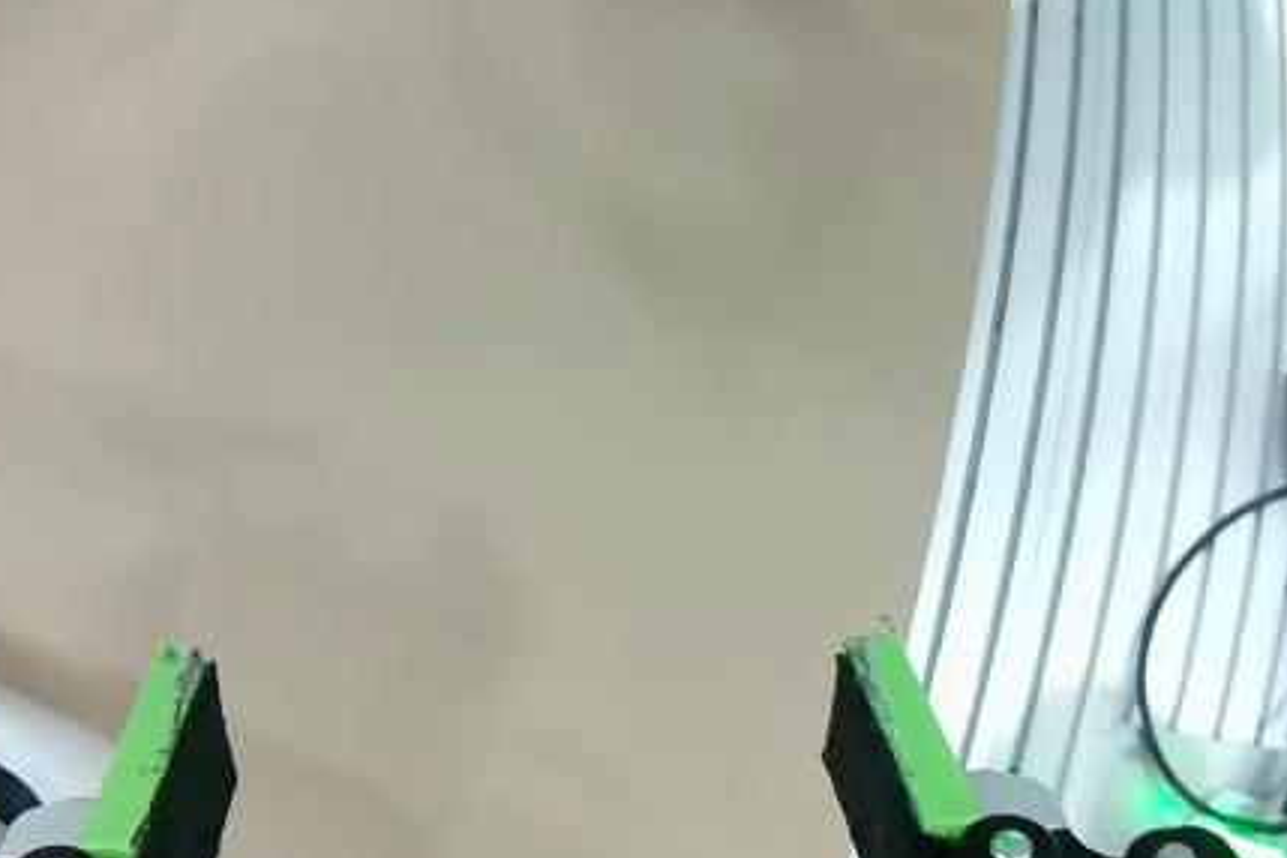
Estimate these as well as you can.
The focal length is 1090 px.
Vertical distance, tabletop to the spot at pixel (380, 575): 0 inches
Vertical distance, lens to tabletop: 17 inches
